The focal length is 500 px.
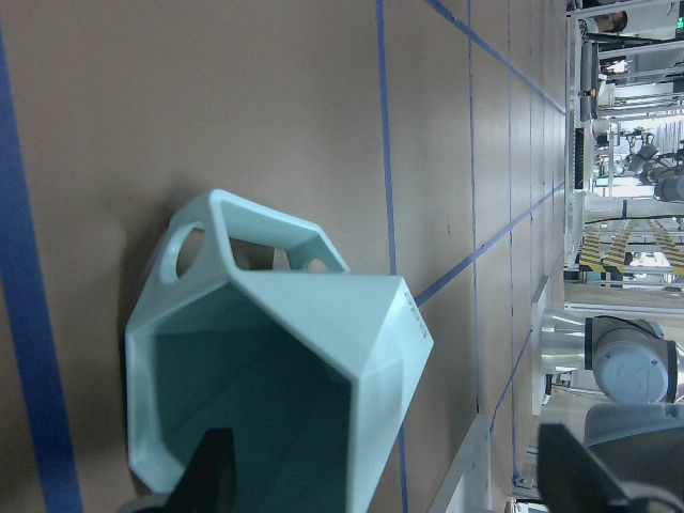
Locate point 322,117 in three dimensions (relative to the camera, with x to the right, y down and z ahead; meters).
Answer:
(-0.012, -0.074, 0.257)

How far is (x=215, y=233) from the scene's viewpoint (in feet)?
0.48

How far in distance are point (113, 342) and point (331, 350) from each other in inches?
2.77

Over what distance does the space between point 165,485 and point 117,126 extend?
112 mm

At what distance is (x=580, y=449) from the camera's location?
0.413 feet

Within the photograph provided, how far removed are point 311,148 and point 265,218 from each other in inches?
2.95

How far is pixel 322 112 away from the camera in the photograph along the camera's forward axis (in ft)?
0.84

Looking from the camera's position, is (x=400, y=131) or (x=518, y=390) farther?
(x=518, y=390)

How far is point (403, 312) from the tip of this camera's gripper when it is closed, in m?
0.05

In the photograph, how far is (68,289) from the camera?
0.14 meters

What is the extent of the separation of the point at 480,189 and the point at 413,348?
1.442ft

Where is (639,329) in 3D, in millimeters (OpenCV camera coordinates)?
(601, 145, 1009)

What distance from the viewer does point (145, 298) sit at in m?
0.15

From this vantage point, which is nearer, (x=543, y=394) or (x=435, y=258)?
(x=435, y=258)

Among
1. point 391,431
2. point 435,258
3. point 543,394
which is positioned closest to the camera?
point 391,431

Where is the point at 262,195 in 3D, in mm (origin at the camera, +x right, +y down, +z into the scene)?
(-36, -27, 214)

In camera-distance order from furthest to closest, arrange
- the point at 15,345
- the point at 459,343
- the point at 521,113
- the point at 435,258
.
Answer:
the point at 521,113 > the point at 459,343 > the point at 435,258 > the point at 15,345

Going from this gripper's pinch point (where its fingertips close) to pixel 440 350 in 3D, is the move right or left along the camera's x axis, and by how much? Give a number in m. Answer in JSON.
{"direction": "right", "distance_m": 0.075}

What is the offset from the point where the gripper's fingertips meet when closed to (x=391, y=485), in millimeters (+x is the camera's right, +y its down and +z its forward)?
(21, 103, 190)

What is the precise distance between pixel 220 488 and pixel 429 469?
1.121 ft

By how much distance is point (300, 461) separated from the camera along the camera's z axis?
7.13 inches

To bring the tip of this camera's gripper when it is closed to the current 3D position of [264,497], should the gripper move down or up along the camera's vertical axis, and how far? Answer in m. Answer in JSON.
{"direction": "down", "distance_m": 0.022}

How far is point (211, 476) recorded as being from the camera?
122 mm

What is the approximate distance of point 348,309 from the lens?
0.15 m

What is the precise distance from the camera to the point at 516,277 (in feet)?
2.78

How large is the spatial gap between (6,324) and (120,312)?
0.106 feet

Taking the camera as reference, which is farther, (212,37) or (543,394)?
(543,394)
